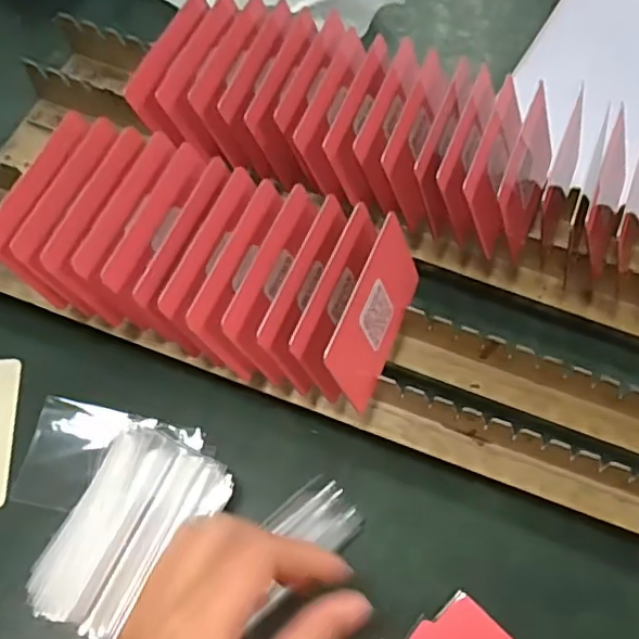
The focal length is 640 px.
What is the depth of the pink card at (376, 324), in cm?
31.1
